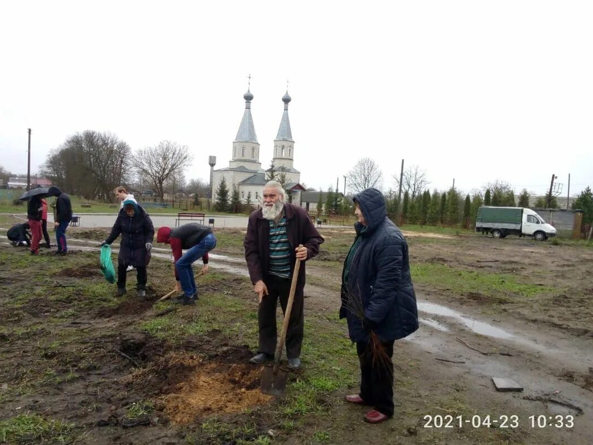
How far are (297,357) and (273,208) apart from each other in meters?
1.57

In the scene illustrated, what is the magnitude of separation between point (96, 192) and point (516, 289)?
59193mm

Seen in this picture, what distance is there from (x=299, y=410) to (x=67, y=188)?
63.6 meters

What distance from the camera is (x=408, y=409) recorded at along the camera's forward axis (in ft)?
11.7

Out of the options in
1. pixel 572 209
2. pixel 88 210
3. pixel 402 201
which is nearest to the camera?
pixel 572 209

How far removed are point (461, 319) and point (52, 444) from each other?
6.01m

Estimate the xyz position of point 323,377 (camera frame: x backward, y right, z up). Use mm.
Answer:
(-4055, 264, -1523)

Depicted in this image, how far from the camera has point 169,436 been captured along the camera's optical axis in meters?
3.01

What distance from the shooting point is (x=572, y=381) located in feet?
14.7

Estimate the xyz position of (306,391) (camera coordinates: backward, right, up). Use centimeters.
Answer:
(-375, 9, -153)

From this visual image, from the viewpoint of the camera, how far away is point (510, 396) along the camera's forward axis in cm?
400

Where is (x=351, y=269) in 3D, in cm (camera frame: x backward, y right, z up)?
(-344, 46, -40)

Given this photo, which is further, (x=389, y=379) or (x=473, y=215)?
(x=473, y=215)

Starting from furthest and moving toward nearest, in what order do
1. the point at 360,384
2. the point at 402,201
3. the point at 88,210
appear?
the point at 402,201 > the point at 88,210 > the point at 360,384

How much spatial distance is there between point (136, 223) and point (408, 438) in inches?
209

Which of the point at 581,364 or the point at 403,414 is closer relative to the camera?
the point at 403,414

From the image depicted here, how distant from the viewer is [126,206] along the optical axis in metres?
6.64

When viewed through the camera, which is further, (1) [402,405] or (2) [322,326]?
(2) [322,326]

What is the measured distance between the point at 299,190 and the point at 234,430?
43.8 m

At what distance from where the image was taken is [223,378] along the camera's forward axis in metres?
3.91

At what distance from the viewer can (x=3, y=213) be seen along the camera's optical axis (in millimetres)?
30094

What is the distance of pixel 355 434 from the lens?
10.3 feet

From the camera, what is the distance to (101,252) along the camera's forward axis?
283 inches
